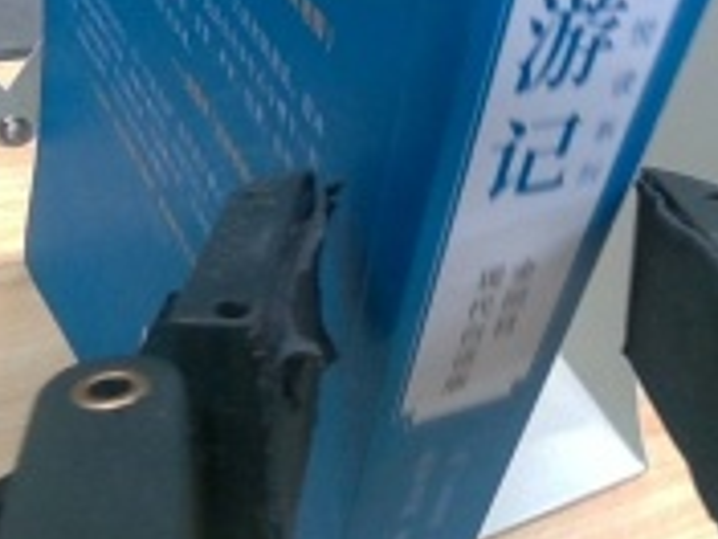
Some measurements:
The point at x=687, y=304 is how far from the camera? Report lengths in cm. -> 8.6
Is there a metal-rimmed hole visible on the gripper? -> Yes, a metal-rimmed hole is visible on the gripper.
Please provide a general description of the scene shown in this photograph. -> A blue book with Chinese characters on its spine stands upright on a light wood-toned surface, positioned between the dark jaws of a gripper. A pale, light-coloured object is visible behind the book. The image is somewhat blurry.
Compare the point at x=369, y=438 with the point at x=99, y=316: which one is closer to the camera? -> point at x=369, y=438
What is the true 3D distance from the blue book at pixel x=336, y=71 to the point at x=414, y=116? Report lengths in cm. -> 1.5
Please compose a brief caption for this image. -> A gripper with dark jaws is positioned around an upright blue book.
